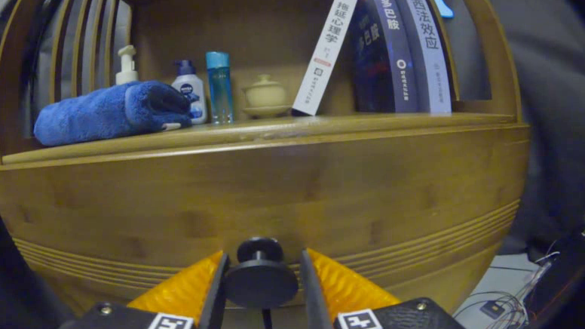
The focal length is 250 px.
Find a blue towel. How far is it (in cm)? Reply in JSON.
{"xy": [127, 109], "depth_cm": 20.3}
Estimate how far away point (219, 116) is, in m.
0.416
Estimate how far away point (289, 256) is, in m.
0.141
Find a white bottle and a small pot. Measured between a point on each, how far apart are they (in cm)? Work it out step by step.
White bottle: pixel (187, 83), depth ~ 41.0 cm
Small pot: pixel (267, 92), depth ~ 37.5 cm
Offset in the image plane ~ 14.9 cm
Depth offset = 41.0 - 37.5 = 3.5 cm
Total distance = sqrt(offset in the image plane**2 + depth offset**2) = sqrt(14.9**2 + 3.5**2) = 15.3 cm
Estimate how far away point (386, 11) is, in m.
0.243
